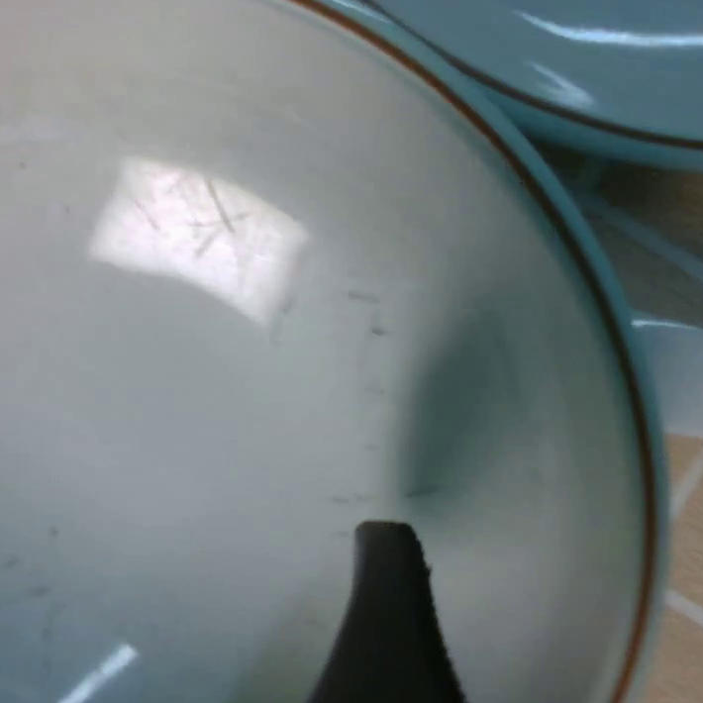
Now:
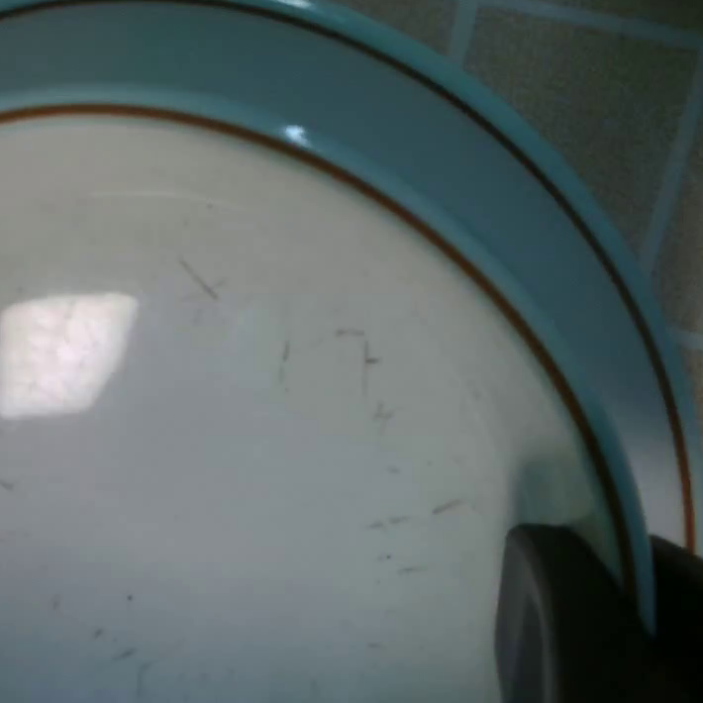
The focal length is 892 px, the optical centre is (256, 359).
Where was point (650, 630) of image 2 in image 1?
on the gripper
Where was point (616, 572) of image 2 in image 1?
on the gripper
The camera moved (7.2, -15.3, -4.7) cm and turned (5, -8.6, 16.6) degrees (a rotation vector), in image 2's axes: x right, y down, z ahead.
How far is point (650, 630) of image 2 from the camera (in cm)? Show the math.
Match in image 1: it moves with the camera, so can't triangulate
Estimated depth ≈ 10.0 cm
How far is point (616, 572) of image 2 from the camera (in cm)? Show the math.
Match in image 1: it moves with the camera, so can't triangulate
Estimated depth ≈ 10.6 cm
